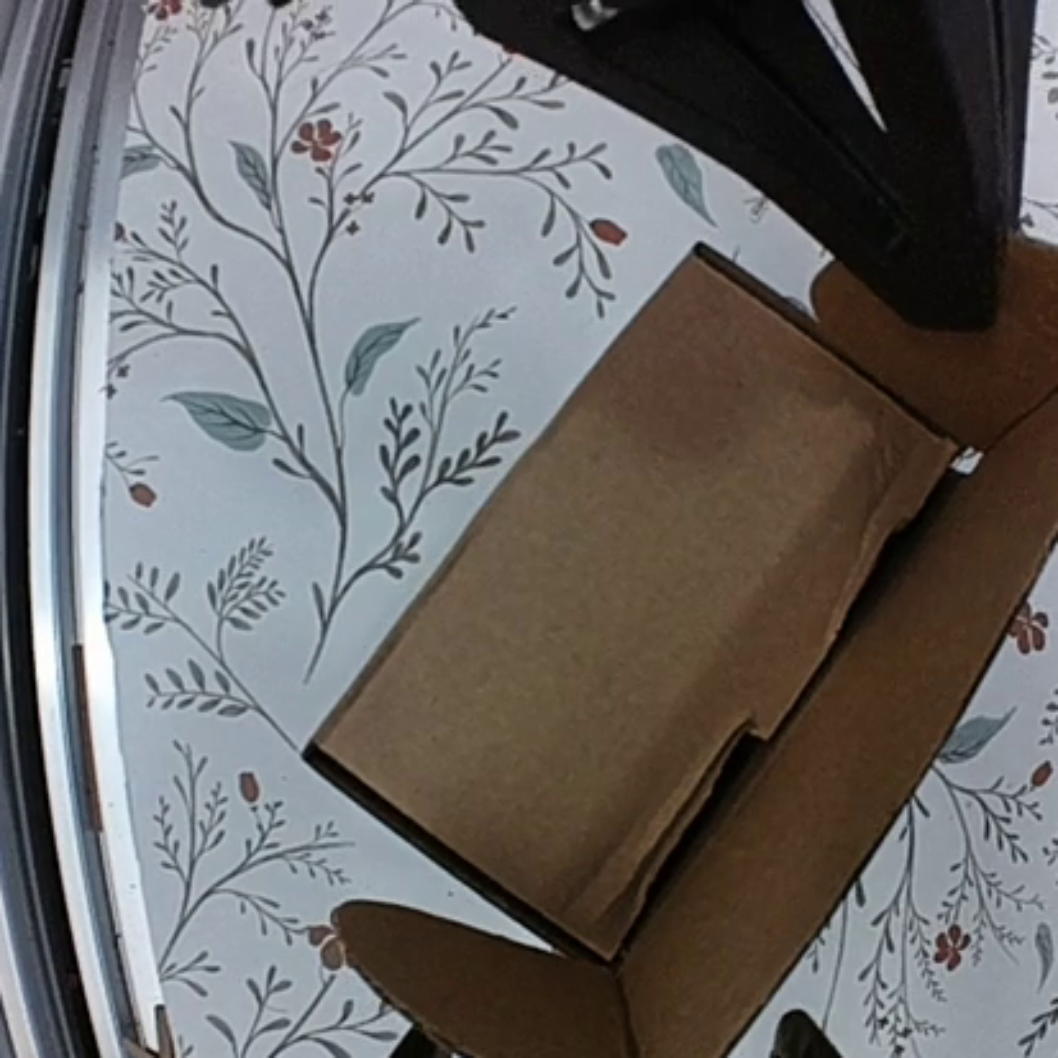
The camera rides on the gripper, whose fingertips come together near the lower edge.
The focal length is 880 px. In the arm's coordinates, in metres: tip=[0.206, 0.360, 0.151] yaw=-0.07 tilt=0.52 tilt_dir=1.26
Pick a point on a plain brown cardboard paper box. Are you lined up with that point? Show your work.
Plain brown cardboard paper box: pixel (610, 1008)
Going straight down, the gripper lands at: (611, 1056)
Offset right in the picture ≈ 0.002 m
Offset up in the picture ≈ 0.000 m
Picture right, in the arm's axes = (cos(yaw), sin(yaw)) = (cos(-0.07), sin(-0.07)) = (0.998, -0.070)
Picture up, in the arm's axes = (-sin(yaw), cos(yaw)) = (0.070, 0.998)
Move = offset right × picture right + offset up × picture up = 0.002 × (0.998, -0.070) + 0.000 × (0.070, 0.998) = (0.002, 0.000) m
Goal = tip + move = (0.206, 0.360) + (0.002, 0.000) = (0.208, 0.360) m
Distance to move = √(0.002² + 0.000²) = 0.002 m
Lined up (within 0.02 m)? 0.002 < 0.02, so yes
